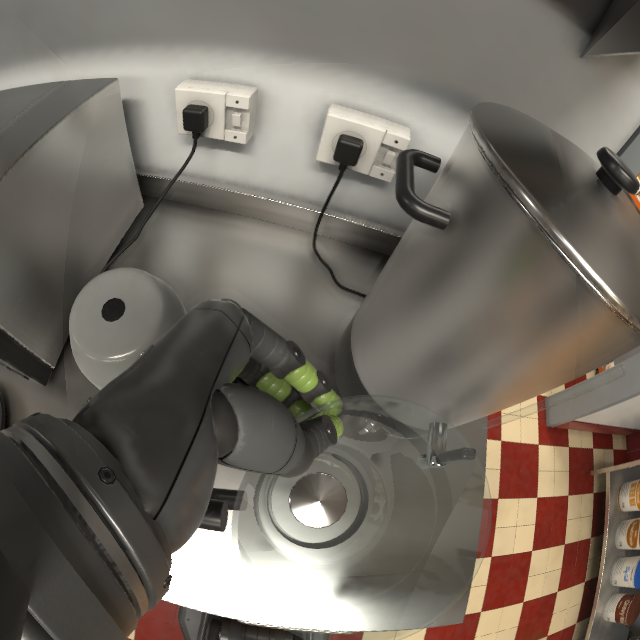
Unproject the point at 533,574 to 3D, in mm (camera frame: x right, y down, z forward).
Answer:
(1161, 1384, 1122)

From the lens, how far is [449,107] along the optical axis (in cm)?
36.6

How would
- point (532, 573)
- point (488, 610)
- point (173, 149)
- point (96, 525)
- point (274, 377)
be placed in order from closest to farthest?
point (96, 525), point (274, 377), point (173, 149), point (488, 610), point (532, 573)

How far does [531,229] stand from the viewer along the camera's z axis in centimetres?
14.5

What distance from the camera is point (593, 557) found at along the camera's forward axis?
1.182 metres

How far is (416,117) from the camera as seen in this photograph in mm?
393

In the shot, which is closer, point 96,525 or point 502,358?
point 96,525

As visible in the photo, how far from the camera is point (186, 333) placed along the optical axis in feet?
0.350

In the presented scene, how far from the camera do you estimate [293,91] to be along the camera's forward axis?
390 millimetres

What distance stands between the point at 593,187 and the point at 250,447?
24.2 cm

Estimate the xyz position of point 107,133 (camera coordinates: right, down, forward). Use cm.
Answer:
(-31.4, -27.5, 35.6)

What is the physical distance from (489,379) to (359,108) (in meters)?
0.396

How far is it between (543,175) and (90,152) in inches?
20.21

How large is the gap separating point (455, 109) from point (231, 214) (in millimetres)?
442

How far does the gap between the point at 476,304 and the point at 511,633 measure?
2050mm

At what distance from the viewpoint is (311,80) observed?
37.1cm

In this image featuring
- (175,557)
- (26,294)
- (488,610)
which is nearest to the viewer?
(26,294)

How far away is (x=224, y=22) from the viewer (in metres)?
0.297

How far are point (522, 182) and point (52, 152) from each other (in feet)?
1.533

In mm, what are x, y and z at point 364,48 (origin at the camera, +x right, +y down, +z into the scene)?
(57, -350, 318)

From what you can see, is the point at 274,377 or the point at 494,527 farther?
the point at 494,527

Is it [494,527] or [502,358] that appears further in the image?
[494,527]

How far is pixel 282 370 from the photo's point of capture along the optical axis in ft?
0.552
